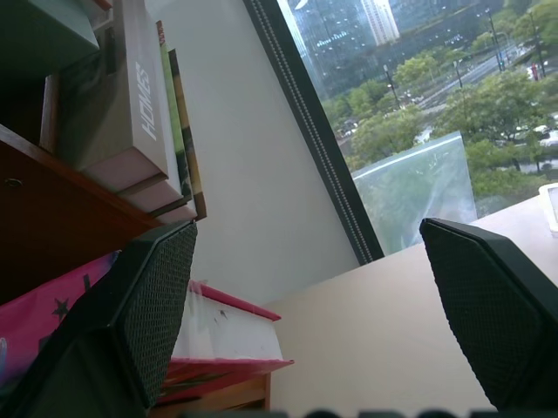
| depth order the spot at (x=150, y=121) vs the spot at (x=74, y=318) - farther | The spot at (x=150, y=121) |
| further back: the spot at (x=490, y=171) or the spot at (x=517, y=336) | The spot at (x=490, y=171) |
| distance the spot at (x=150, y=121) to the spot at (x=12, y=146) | 9.3 cm |
